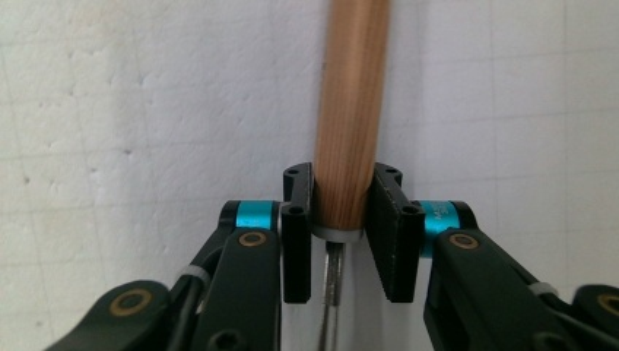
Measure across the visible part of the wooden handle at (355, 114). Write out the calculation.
Real size ≈ 1.5 cm
Edge pixels: (320, 111), (378, 117)
Size in pixels = √((378 − 320)² + (117 − 111)²) = 58 px
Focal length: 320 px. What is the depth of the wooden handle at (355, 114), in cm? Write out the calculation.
Distance = focal length × real size ÷ size in pixels = 320 × 1.5 ÷ 58 = 8.3 cm
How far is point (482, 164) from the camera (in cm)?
10.5
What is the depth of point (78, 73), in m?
0.106
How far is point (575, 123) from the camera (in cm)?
10.3
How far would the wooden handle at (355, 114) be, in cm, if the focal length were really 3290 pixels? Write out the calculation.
Distance = focal length × real size ÷ size in pixels = 3290 × 1.5 ÷ 58 = 85.1 cm
